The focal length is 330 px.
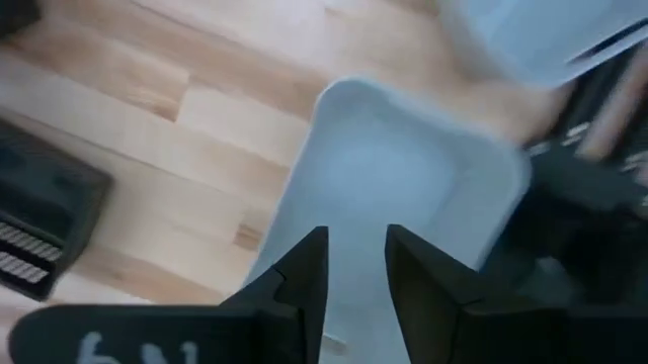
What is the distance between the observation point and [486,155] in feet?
0.880

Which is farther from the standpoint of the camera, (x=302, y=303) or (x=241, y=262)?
(x=241, y=262)

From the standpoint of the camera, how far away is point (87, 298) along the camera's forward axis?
331mm

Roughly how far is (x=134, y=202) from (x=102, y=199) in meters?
0.027

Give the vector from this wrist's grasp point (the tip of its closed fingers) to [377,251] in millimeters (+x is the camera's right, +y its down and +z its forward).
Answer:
(37, 45, 204)

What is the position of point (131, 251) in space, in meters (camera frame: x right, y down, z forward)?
(-0.191, 0.065, 0.317)

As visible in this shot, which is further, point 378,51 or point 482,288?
point 378,51

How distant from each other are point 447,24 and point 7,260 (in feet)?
1.368

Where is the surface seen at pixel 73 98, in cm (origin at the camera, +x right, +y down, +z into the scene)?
(-22.1, -7.5, 28.3)

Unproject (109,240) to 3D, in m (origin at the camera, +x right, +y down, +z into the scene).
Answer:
(-0.210, 0.054, 0.315)

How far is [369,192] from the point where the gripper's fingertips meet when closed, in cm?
19.2

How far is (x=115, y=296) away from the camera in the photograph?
0.330 metres

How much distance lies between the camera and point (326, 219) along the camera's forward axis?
306 mm

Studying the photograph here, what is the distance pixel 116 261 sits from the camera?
0.320 meters

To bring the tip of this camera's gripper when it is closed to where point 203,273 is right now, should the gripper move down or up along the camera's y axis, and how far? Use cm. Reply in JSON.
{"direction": "down", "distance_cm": 6.9}

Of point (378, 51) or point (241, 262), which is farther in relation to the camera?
point (241, 262)

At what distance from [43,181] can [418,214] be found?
1.145 feet

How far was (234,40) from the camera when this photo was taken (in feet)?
0.884

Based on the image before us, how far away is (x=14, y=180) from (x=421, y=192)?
37.5 centimetres

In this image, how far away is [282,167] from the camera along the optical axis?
0.294 m

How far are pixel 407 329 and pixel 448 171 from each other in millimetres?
231

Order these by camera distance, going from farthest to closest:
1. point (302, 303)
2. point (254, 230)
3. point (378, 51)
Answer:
point (254, 230)
point (378, 51)
point (302, 303)

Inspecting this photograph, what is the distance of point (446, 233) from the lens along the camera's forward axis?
0.284 meters

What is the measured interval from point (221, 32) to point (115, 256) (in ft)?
0.768

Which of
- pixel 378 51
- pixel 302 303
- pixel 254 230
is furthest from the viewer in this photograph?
pixel 254 230

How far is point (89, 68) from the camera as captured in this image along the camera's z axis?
277 millimetres

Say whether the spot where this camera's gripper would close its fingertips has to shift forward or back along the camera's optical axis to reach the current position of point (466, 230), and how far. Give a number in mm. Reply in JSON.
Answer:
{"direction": "forward", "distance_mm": 154}
